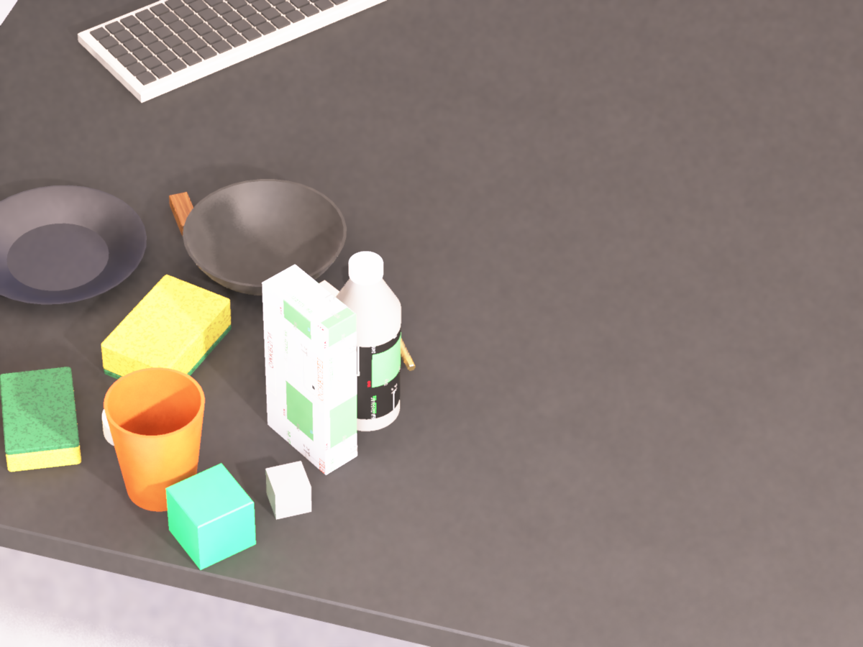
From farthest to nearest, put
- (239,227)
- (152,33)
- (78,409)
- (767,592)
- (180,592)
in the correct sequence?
(180,592) → (152,33) → (239,227) → (78,409) → (767,592)

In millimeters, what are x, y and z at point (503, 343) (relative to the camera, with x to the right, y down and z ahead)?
(68, 20, 2451)

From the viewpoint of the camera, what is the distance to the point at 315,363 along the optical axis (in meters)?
2.237

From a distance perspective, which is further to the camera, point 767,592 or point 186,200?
point 186,200

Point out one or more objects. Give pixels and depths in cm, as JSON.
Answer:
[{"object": "block", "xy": [211, 516], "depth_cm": 220.8}, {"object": "cup", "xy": [155, 431], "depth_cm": 230.5}]

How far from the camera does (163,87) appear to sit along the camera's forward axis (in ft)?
8.904

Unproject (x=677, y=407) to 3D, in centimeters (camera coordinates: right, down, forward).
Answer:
(22.9, 7.8, 239.2)

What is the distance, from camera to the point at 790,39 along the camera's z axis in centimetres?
281.0

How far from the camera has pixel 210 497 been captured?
2.224 m

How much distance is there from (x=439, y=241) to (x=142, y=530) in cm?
47.2

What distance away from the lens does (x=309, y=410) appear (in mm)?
2287

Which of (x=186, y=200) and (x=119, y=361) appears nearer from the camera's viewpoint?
(x=119, y=361)

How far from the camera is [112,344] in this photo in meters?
2.385

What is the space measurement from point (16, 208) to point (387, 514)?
54.3cm

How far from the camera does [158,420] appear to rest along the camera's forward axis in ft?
7.541

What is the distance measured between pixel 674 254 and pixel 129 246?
53.8 centimetres

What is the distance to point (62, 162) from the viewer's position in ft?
8.649

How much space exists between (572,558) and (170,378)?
38.8 centimetres
